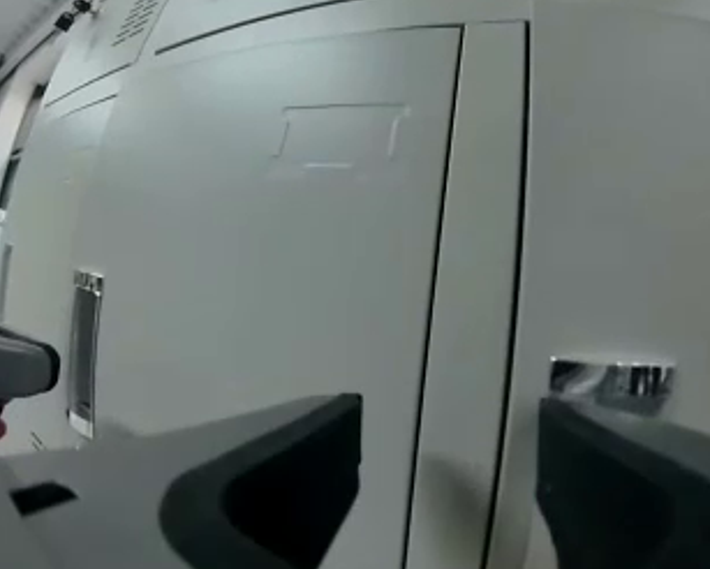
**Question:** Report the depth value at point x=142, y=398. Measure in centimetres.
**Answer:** 20.0

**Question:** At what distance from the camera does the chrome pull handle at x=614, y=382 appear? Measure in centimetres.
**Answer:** 9.8

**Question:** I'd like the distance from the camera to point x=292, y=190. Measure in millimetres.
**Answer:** 163

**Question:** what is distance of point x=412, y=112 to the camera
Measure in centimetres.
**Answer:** 14.0

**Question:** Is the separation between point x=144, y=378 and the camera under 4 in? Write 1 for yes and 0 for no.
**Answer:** 0

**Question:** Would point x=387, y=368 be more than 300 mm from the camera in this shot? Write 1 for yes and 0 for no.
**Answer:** 0

